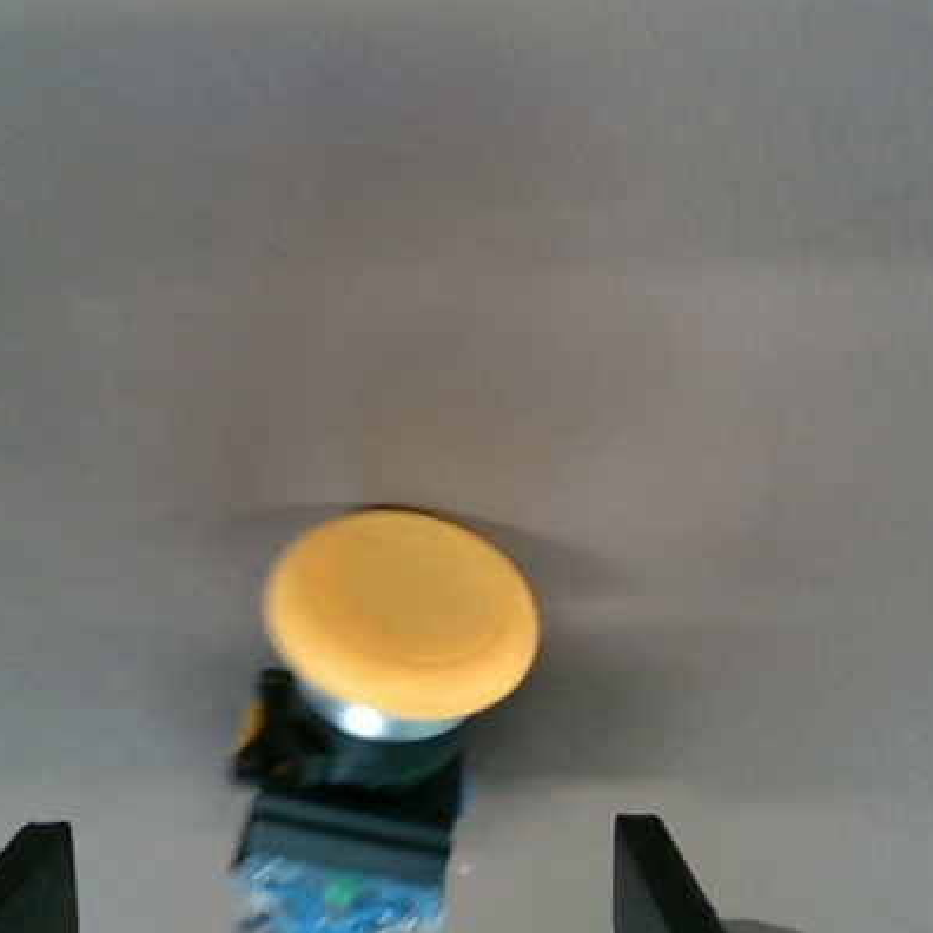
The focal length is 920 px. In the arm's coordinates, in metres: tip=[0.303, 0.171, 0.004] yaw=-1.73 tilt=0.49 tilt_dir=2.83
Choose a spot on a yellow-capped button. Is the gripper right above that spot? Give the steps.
Yellow-capped button: at (396, 611)
Spot straight below the gripper: (350, 838)
Gap right in the image ≈ 0.011 m
Gap up in the image ≈ 0.058 m
Image right, in the arm's axes = (cos(yaw), sin(yaw)) = (cos(-1.73), sin(-1.73)) = (-0.159, -0.987)
Image up, in the arm's axes = (-sin(yaw), cos(yaw)) = (0.987, -0.159)
Move = gap right × image right + gap up × image up = 0.011 × (-0.159, -0.987) + 0.058 × (0.987, -0.159) = (0.055, -0.020) m
Goal = tip + move = (0.303, 0.171) + (0.055, -0.020) = (0.358, 0.151) m
Distance to move = √(0.055² + (-0.020)²) = 0.059 m
Lined up (within 0.02 m)? 0.059 ≥ 0.02, so no
